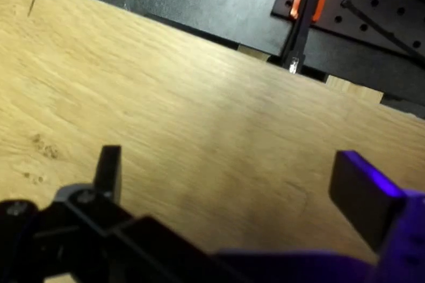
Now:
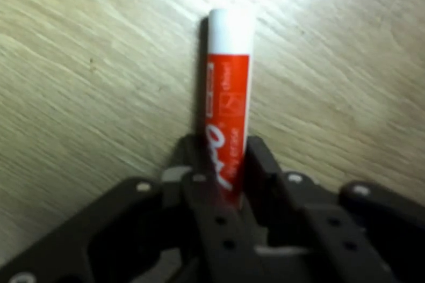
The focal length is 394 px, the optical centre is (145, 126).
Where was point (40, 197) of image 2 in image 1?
out of view
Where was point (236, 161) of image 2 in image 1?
moved
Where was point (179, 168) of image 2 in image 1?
on the gripper
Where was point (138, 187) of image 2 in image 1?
on the gripper
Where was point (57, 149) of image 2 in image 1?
out of view
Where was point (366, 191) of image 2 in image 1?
on the gripper
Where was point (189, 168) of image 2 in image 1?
on the gripper
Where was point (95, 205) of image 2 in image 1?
on the gripper
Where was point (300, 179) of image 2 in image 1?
on the gripper
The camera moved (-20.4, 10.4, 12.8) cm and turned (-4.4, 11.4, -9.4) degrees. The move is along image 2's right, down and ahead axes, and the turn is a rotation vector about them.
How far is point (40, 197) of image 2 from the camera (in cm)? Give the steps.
In image 1: out of view, so can't triangulate
Depth ≈ 19.1 cm
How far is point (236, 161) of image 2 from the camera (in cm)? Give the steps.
In image 1: it moved, so can't triangulate
Depth ≈ 15.7 cm
